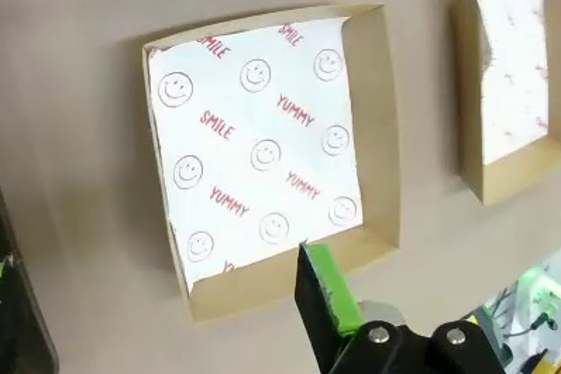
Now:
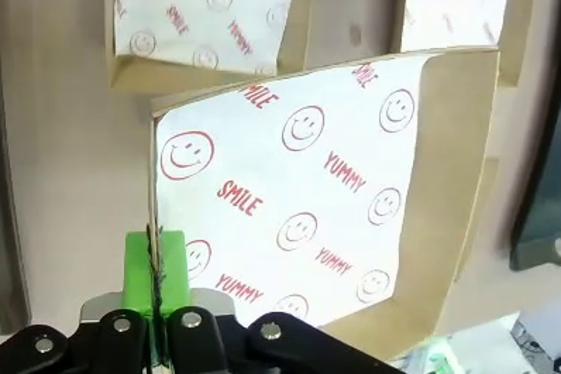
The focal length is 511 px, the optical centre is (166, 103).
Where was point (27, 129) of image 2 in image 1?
out of view
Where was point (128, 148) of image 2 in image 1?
[149, 38]
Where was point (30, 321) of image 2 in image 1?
[61, 370]
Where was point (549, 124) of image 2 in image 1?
out of view
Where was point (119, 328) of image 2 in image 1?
on the gripper
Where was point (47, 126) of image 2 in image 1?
[22, 26]
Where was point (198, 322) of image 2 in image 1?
on the gripper
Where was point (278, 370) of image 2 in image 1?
on the gripper
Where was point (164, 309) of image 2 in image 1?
on the gripper
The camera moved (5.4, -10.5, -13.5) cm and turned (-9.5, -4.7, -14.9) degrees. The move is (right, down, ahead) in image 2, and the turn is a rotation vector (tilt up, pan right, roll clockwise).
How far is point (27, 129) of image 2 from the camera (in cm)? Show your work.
In image 1: out of view, so can't triangulate
Depth by eye ~ 36.3 cm
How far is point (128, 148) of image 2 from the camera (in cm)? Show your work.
In image 1: (149, 38)
Lens distortion: small
Without the rotation = (149, 38) rotated by (9.5, 4.7, 14.9) degrees = (220, -47)
Parallax in y = -47 - 148 = -195 px
Pixels from centre = -47 - 103 = -150 px
Depth = (focal length * move down - pixels from centre * move ahead) / parallax = (511 * (-10.5) - (-150) * (-13.5)) / (-195) = (-5365.5 - 2025) / (-195) = -7390.5 / (-195) = 37.9 cm
